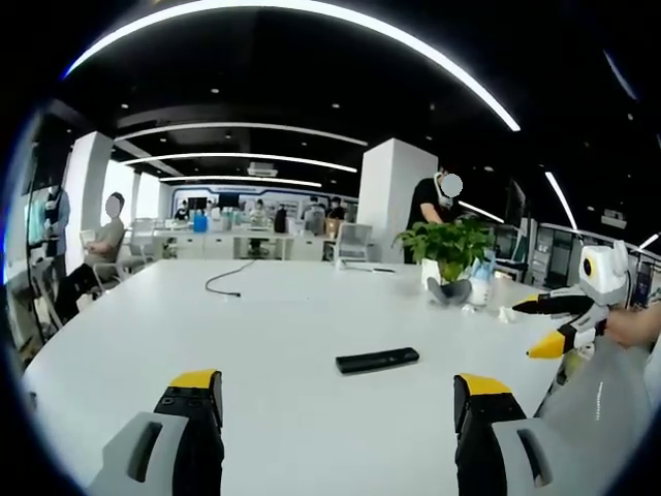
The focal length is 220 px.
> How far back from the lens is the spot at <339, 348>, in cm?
39.0 cm
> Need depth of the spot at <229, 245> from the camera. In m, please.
2.338 m
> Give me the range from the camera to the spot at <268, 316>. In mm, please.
483 mm
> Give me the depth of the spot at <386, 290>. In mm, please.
784 mm
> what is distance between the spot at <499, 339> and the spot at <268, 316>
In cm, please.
58.0 cm
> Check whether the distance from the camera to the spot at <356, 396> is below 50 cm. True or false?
true
